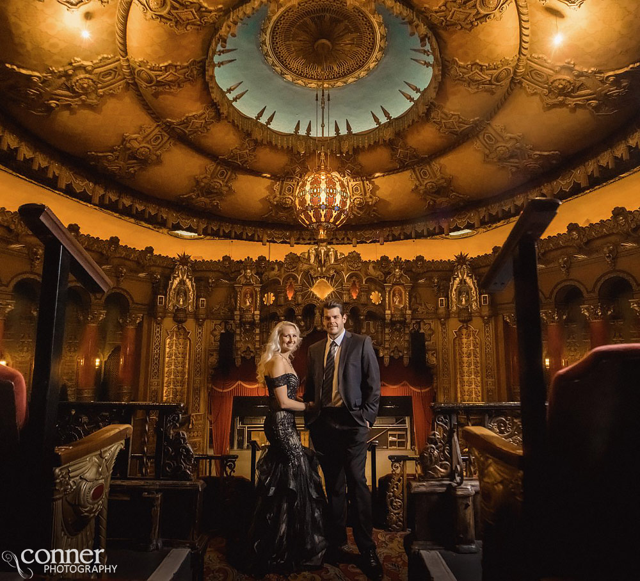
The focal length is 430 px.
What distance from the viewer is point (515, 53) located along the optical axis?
5617mm

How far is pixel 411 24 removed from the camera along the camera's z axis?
5.65 metres

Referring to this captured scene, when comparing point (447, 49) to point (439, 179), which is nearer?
point (447, 49)

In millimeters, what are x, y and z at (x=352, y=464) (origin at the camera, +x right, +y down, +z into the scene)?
(235, 1237, 3061)

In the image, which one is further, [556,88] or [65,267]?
[556,88]

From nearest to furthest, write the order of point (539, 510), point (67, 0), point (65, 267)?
point (539, 510) < point (65, 267) < point (67, 0)

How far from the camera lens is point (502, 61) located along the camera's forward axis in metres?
5.77

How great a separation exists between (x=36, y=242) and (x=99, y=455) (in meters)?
5.92

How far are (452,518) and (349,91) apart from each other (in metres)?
7.01

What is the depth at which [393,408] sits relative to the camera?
946 centimetres

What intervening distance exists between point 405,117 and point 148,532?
23.1ft

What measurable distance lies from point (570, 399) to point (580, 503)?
343 mm

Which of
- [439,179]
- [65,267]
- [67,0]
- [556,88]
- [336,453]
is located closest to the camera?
[65,267]

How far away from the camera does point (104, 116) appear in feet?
21.7

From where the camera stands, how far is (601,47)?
5.10 meters

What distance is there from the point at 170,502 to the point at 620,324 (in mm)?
6657

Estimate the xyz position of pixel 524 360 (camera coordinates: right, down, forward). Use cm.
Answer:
(74, 25, 155)

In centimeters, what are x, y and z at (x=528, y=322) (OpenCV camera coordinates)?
(76, 12, 157)

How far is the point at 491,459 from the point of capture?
69.1 inches

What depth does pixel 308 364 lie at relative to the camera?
11.7ft

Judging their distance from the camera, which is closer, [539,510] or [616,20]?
[539,510]

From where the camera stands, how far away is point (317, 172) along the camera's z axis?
646 centimetres

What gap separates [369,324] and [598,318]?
13.3 ft
